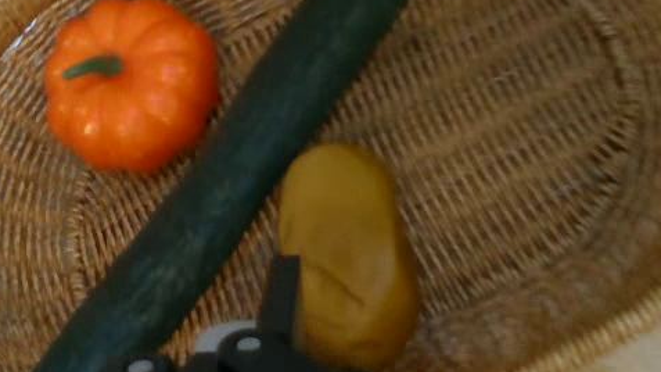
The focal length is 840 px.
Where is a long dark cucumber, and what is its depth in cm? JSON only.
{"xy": [258, 133], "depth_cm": 34.8}
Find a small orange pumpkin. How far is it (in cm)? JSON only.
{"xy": [129, 81], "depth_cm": 37.2}
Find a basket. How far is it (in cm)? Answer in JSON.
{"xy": [550, 79], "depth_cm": 37.6}
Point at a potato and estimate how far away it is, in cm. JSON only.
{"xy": [349, 251], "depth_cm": 31.4}
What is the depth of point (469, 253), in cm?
35.4
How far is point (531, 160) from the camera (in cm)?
36.3
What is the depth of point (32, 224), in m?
0.407
